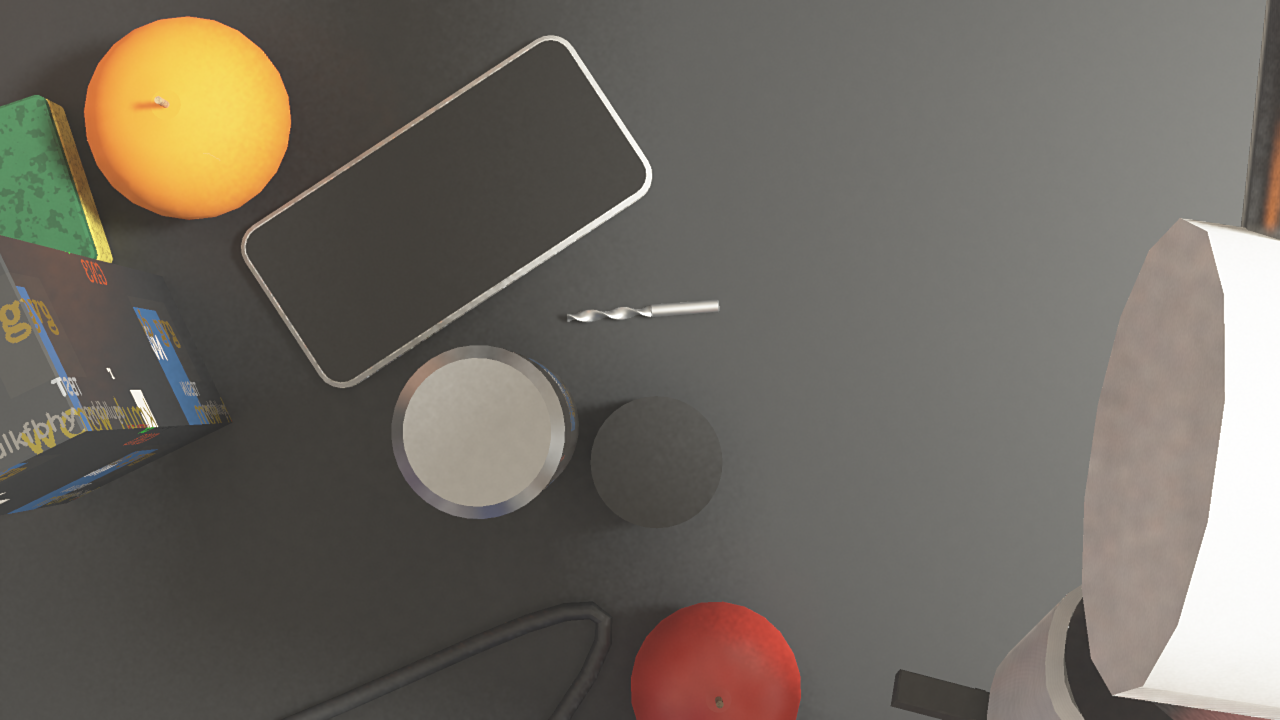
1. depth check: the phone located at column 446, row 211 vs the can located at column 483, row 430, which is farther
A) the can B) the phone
B
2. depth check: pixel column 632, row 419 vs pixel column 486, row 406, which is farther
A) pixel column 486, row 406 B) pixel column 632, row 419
B
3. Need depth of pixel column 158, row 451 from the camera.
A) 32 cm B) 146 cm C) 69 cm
C
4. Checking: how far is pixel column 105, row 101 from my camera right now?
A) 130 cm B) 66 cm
B
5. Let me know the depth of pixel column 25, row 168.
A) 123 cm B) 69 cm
B
